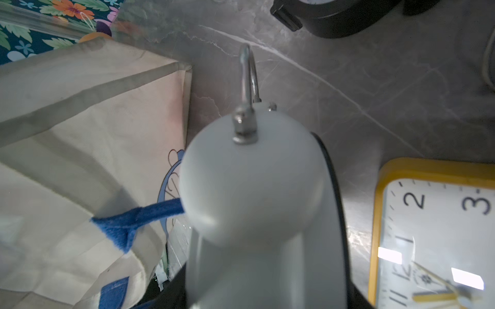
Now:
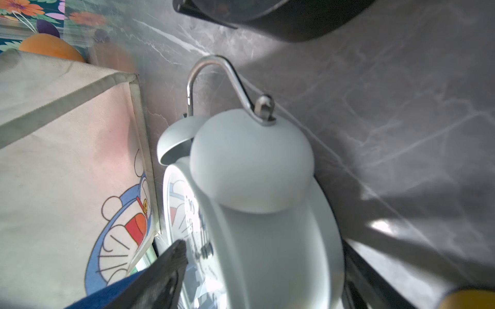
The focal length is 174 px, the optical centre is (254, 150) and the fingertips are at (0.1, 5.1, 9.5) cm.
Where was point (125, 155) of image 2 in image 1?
[181, 124]
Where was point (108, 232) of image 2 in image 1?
[170, 175]
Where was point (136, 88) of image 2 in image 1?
[189, 76]
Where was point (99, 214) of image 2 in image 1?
[167, 159]
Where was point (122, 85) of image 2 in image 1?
[180, 72]
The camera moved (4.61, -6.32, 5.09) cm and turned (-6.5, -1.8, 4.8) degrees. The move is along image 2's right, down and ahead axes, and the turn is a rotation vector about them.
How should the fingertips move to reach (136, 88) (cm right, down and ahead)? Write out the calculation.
Match in image 1: (189, 76)
Lens distortion: small
Without the rotation = (189, 76) rotated by (6.5, 1.8, -4.8) degrees = (185, 58)
Parallax in x = 185 - 136 = 49 px
Pixels from centre = 185 - 254 = -69 px
Depth = (focal length · move right - pixels from centre · move ahead) / parallax = (174 · 4.61 - (-69) · 5.09) / 49 = (802.14 - (-351.21)) / 49 = 1153.35 / 49 = 23.5 cm
Right of the camera ≈ -16.2 cm
Down from the camera ≈ -7.9 cm
Offset = (right, down, depth) - fingertips = (-16.2, -7.9, 23.5) - (0.1, 5.1, 9.5) = (-16.3, -13.0, 14.0) cm
Between the fingers? no
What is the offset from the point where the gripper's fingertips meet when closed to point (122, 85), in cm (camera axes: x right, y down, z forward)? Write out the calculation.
Match in image 1: (180, 72)
Lens distortion: small
Without the rotation = (180, 72) rotated by (6.5, 1.8, -4.8) degrees = (175, 55)
Parallax in x = 175 - 122 = 53 px
Pixels from centre = 175 - 254 = -79 px
Depth = (focal length · move right - pixels from centre · move ahead) / parallax = (174 · 4.61 - (-79) · 5.09) / 53 = (802.14 - (-402.11)) / 53 = 1204.25 / 53 = 22.7 cm
Right of the camera ≈ -17.5 cm
Down from the camera ≈ -8.0 cm
Offset = (right, down, depth) - fingertips = (-17.5, -8.0, 22.7) - (0.1, 5.1, 9.5) = (-17.6, -13.1, 13.2) cm
Between the fingers? no
